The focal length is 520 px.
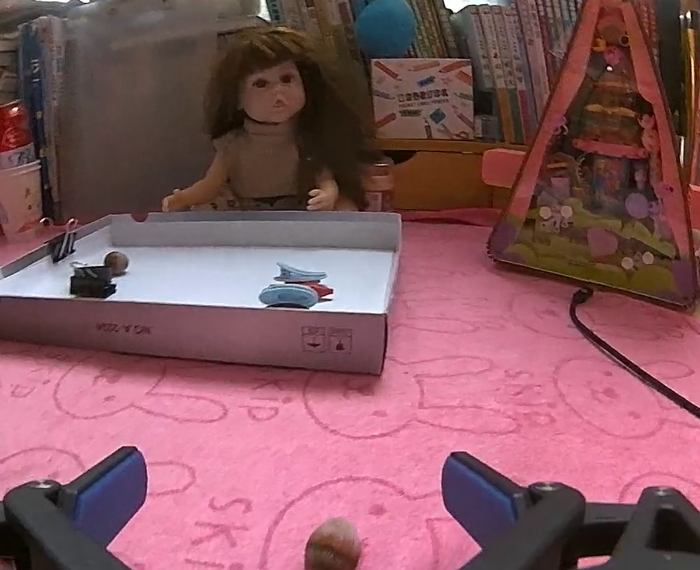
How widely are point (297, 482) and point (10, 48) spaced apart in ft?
2.310

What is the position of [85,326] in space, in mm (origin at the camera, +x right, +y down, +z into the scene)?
(-161, 23, 291)

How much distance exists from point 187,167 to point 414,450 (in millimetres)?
510

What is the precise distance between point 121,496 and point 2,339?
278 mm

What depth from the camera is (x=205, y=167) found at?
0.618 m

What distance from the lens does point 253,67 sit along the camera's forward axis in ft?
1.591

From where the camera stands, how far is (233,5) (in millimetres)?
594

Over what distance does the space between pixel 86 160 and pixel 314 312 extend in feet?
1.694

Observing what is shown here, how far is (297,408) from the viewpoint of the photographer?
9.78 inches

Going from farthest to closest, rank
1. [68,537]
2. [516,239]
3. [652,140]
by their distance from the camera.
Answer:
[516,239]
[652,140]
[68,537]

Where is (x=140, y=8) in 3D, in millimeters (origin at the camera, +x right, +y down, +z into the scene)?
(-261, -367, 578)

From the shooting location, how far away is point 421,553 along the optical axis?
164mm

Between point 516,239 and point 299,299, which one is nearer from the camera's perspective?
point 299,299

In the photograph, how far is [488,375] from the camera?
0.913 feet

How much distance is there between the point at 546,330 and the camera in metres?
0.330

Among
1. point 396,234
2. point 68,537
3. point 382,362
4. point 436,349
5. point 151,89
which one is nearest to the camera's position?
point 68,537

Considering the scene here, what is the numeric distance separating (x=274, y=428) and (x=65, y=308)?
0.159 metres

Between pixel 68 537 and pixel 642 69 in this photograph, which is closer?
pixel 68 537

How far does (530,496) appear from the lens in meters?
0.091

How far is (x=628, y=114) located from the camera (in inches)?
14.03

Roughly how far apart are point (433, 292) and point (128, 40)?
20.25 inches

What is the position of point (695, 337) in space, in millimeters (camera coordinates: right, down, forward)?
(251, 32, 319)

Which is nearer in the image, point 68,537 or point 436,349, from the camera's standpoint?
point 68,537
